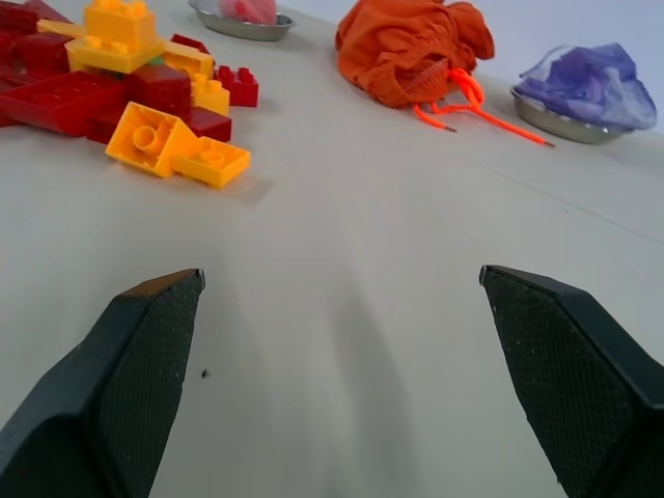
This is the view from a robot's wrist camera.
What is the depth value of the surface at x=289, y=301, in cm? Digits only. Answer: 15.7
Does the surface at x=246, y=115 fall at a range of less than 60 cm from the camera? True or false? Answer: True
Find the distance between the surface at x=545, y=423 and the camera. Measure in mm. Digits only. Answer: 76
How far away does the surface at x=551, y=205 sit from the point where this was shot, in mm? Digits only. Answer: 273
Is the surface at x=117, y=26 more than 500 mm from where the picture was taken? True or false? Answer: False
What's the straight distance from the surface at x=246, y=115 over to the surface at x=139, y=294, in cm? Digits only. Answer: 24.6
